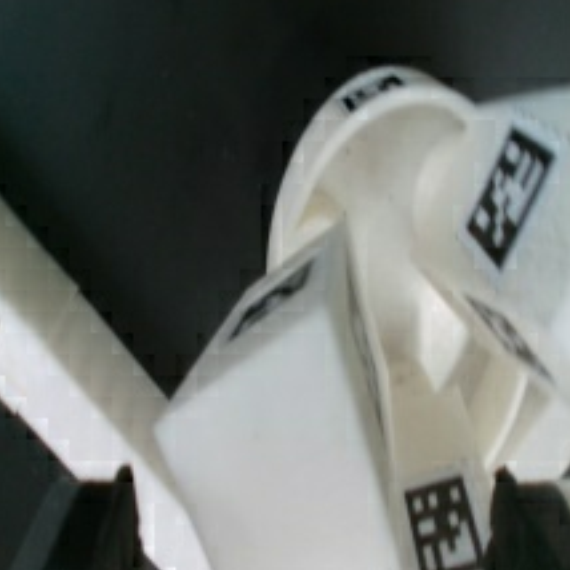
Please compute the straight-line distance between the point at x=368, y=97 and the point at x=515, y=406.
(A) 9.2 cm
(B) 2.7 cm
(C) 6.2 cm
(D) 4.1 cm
A

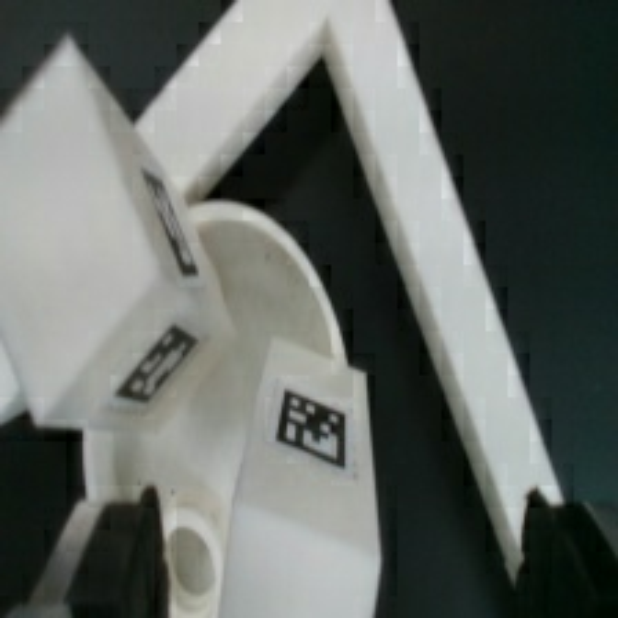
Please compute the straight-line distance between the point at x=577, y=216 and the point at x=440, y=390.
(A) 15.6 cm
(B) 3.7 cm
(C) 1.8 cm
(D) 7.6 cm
D

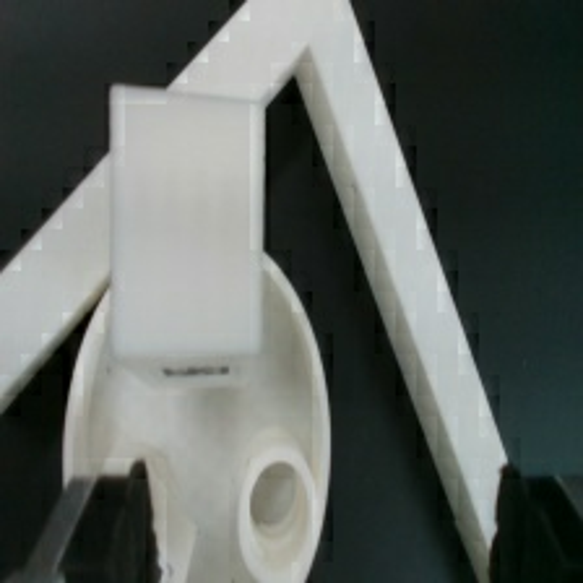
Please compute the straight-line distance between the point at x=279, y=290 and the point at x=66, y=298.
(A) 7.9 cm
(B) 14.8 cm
A

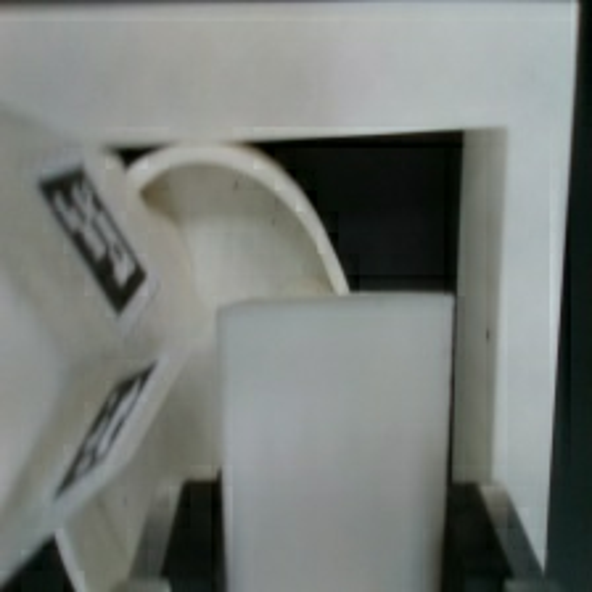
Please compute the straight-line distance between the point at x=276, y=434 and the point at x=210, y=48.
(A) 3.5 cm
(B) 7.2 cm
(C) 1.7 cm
B

